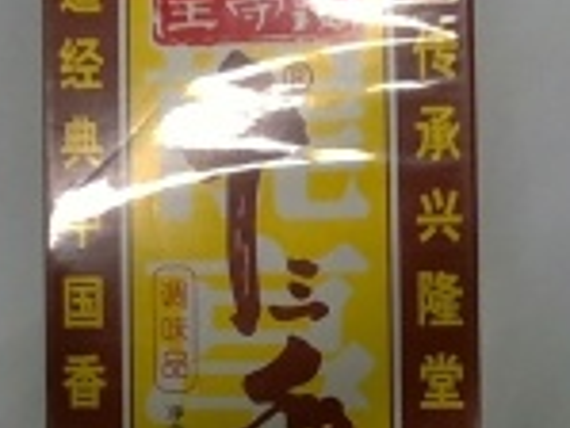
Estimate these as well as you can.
From this vantage point, how far off is pixel (548, 93) (m)? Digits only.
0.137
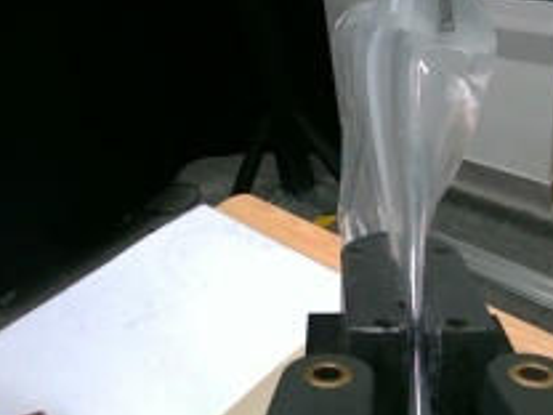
From this vantage point, how far off is pixel (315, 102) (m)? Digits only.
1.643
